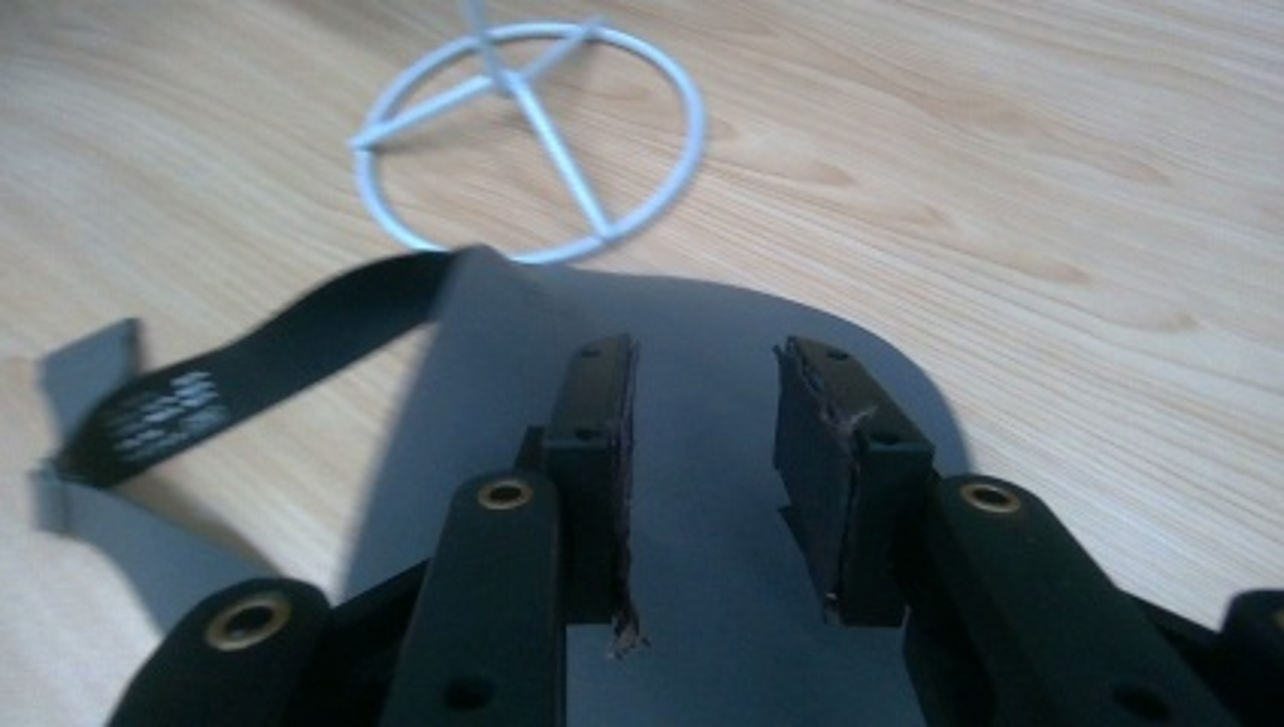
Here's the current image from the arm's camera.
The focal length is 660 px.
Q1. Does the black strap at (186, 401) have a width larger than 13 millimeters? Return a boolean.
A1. true

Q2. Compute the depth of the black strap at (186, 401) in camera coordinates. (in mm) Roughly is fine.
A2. ~211 millimeters

